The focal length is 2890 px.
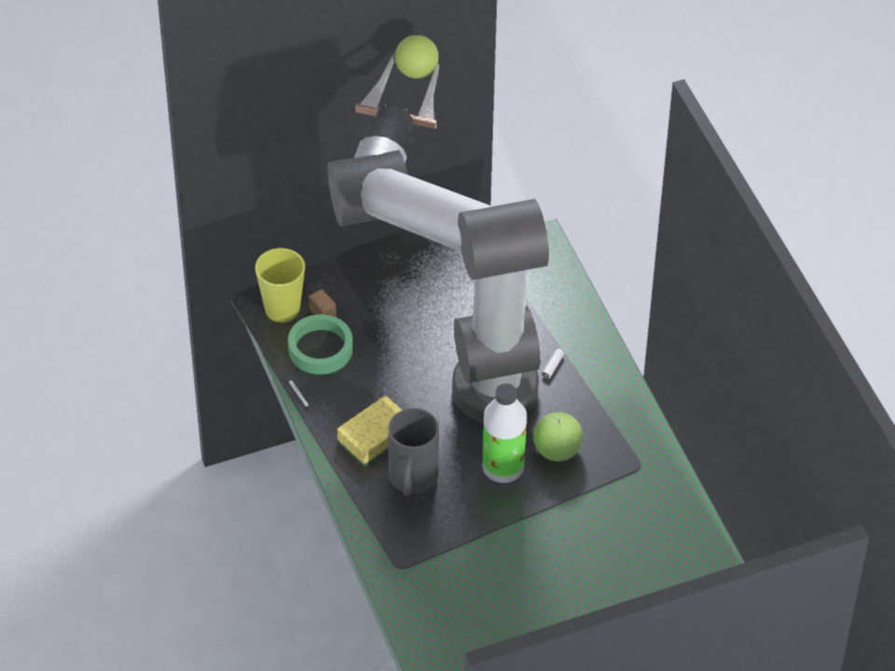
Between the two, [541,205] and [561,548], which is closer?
[561,548]

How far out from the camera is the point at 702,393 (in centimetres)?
469.4

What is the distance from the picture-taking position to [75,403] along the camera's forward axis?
5.27 meters

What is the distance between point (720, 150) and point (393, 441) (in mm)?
678

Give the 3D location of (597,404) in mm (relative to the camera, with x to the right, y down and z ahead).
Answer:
(223, 103, 4300)

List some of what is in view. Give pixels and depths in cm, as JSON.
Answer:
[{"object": "mug", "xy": [413, 450], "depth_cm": 411.3}, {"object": "block", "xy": [322, 304], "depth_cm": 437.7}]

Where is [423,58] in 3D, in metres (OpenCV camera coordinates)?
(-0.036, -0.425, 4.420)

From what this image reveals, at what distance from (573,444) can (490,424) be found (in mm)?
147

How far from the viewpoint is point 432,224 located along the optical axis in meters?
4.11

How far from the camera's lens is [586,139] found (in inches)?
224.25

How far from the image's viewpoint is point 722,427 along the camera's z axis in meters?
4.65

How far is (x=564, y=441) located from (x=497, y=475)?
11.0 cm

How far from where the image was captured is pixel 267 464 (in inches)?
204.14

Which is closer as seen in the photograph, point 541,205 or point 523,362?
point 523,362

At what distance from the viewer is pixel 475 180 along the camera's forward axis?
4.86 metres

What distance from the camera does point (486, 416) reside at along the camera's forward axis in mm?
4124

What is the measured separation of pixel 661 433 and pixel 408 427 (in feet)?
1.25

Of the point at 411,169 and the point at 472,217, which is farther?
the point at 411,169
